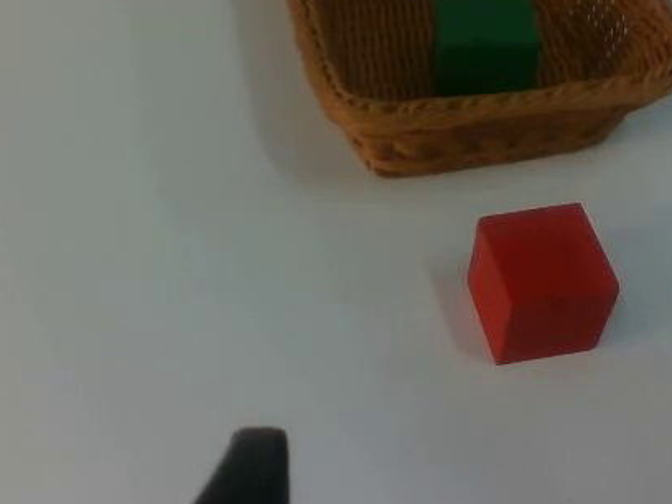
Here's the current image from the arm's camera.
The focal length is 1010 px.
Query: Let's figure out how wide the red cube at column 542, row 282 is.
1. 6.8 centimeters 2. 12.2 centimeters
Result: 1
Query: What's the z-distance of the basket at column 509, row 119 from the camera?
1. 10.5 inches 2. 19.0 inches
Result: 2
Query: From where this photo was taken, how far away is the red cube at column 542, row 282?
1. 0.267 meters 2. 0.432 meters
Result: 2
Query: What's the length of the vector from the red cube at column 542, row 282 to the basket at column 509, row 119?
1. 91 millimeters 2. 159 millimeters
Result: 1
